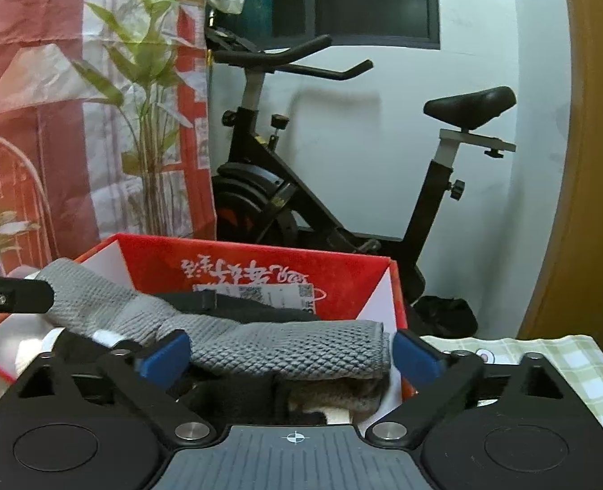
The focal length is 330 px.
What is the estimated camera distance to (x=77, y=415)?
51mm

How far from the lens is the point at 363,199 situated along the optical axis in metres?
1.180

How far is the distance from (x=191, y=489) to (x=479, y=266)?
1.245 m

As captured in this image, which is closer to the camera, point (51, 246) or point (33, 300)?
point (33, 300)

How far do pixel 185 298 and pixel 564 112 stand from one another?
30.39 inches

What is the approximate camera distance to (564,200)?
440mm

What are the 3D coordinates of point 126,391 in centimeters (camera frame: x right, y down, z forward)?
(-4.0, 3.3, 6.4)

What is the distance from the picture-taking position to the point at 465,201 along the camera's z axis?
3.415ft

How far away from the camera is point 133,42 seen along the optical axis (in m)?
0.587

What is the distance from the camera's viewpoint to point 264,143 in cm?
97.9

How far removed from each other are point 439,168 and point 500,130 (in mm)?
373

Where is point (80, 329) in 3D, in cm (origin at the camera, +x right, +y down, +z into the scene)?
(-15.1, 5.7, 18.7)

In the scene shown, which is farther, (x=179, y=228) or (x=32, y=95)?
(x=179, y=228)

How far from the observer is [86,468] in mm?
38

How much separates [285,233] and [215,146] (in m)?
0.379

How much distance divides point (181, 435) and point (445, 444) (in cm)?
4.9

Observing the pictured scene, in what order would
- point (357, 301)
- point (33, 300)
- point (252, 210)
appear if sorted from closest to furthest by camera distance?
1. point (33, 300)
2. point (357, 301)
3. point (252, 210)

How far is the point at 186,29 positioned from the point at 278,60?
0.306m

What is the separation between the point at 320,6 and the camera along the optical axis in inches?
43.22

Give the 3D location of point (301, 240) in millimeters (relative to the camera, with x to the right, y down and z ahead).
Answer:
(0, -15, 1049)

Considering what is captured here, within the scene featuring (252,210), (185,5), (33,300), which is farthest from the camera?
(252,210)

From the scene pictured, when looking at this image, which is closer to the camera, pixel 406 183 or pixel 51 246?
pixel 51 246

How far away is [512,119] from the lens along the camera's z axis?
87.5cm
